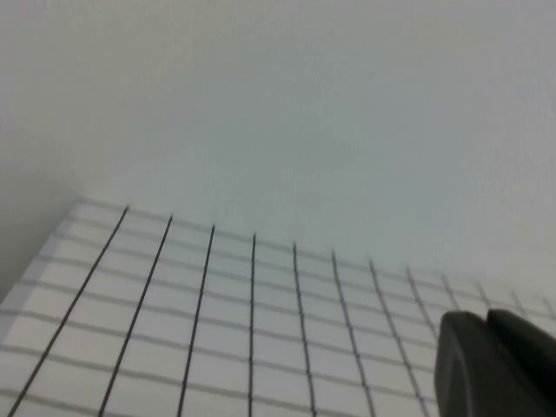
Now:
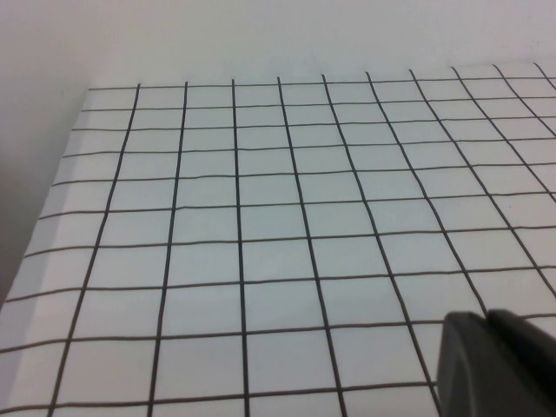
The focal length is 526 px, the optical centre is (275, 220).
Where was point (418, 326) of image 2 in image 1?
out of view
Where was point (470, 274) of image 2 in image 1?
out of view
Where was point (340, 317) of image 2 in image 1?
out of view
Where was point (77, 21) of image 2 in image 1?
[93, 140]
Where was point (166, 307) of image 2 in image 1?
out of view
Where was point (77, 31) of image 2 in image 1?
[90, 148]
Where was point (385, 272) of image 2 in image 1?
out of view
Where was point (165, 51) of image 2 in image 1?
[162, 186]
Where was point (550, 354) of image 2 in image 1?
on the gripper
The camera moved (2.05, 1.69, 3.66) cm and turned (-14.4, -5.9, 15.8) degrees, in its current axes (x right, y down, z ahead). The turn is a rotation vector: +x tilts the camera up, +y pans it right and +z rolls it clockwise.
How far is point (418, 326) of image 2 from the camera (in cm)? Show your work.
Same point in image 1: out of view, so can't triangulate
Depth ≈ 33.9 cm
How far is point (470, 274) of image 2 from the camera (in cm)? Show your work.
Same point in image 1: out of view, so can't triangulate
Depth ≈ 37.7 cm
